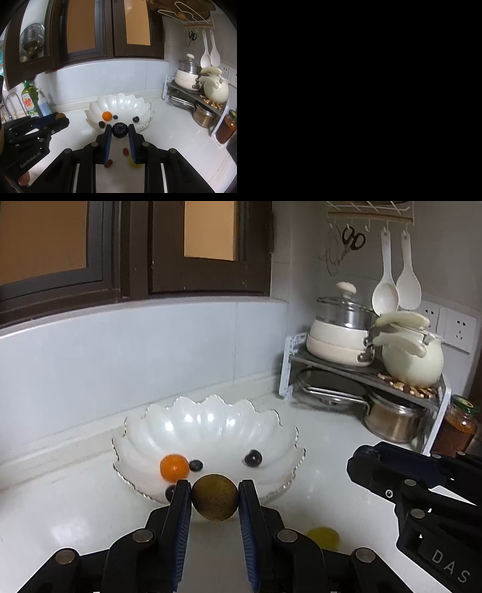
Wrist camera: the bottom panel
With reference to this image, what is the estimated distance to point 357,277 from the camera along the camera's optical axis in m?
0.559

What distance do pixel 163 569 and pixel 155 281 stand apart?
0.515 meters

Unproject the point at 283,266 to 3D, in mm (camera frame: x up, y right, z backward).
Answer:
(355, 122, -637)

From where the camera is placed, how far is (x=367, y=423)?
571 mm

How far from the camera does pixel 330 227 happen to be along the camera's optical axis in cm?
55.5

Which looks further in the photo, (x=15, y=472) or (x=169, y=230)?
(x=169, y=230)

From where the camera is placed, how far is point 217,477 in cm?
11.6

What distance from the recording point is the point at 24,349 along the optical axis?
0.924 feet

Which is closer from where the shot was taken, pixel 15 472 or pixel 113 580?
pixel 113 580

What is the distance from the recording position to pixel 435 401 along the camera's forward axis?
17.40 inches

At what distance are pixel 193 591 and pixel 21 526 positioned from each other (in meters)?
0.268

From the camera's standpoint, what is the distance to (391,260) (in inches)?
18.75

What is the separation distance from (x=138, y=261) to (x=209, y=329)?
20.2cm

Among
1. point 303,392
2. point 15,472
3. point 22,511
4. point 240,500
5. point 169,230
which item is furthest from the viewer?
point 303,392

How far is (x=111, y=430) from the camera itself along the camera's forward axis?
0.426m

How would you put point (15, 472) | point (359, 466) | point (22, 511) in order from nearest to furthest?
point (359, 466)
point (22, 511)
point (15, 472)

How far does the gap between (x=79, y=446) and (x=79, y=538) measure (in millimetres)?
182

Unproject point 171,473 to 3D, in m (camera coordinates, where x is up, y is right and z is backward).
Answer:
(-0.109, -0.099, -0.351)

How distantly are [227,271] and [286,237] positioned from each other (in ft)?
0.665

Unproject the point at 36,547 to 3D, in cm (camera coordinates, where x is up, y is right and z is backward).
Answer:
(-19.2, -26.6, -21.6)

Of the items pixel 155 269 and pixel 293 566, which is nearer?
pixel 293 566

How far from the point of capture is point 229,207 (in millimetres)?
532

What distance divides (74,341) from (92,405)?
121 mm
